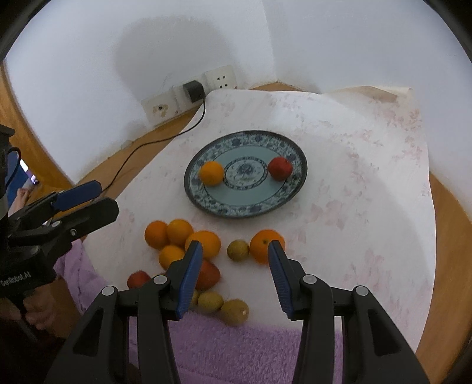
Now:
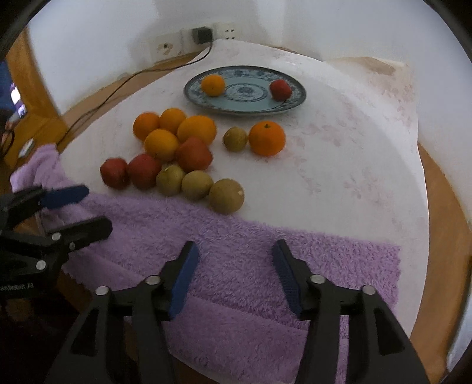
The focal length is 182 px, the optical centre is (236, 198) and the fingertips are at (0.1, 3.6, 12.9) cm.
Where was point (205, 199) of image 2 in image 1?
[218, 312]
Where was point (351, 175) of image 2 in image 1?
[352, 264]
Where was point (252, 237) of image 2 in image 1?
[255, 337]
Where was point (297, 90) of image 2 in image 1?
[298, 160]
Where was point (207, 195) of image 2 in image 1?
[219, 311]
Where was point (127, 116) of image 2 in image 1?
[137, 210]
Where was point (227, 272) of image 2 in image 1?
[238, 362]
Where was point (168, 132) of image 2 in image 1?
[178, 251]
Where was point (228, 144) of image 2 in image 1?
[232, 257]
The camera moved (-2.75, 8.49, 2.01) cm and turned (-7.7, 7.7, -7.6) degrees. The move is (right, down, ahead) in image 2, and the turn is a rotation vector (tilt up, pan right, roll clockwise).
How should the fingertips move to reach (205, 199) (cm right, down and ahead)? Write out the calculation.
Same point in image 1: (218, 312)
Lens distortion: too large to triangulate
Estimated depth ≈ 14.1 cm
Right of the camera = (x − centre x) × depth ÷ focal length = (205 − 236) × 14.1 ÷ 182 = -2.4 cm
Down from the camera = (y − centre y) × depth ÷ focal length = (199 − 198) × 14.1 ÷ 182 = 0.1 cm
Offset = (right, down, depth) − fingertips = (-2.4, 0.1, 14.1) − (0.1, 3.6, 12.9) = (-2.5, -3.5, 1.2) cm
Would the fingertips close on that exact spot? no
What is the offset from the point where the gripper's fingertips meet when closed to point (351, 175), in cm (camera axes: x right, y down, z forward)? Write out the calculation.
Same point in image 1: (352, 264)
Lens distortion: too large to triangulate
Estimated depth ≈ 16.1 cm
Right of the camera ≈ 12.0 cm
Down from the camera ≈ -2.4 cm
Offset = (right, down, depth) − fingertips = (12.0, -2.4, 16.1) − (0.1, 3.6, 12.9) = (11.9, -6.0, 3.2) cm
Would the fingertips close on that exact spot? no
